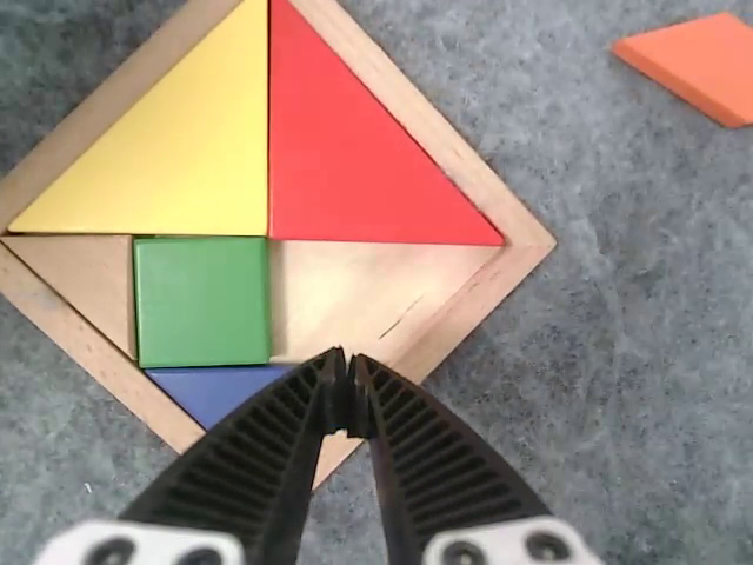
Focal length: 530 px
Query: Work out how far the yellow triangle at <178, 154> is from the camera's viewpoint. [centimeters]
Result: 15.0 cm or so.
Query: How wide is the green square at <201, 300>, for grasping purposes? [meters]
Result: It's about 0.037 m across.
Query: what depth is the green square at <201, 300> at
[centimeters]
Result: It's 15.4 cm away.
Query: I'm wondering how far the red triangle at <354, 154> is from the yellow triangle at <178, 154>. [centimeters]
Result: Around 4.9 cm.
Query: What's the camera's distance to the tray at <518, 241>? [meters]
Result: It's about 0.165 m away.
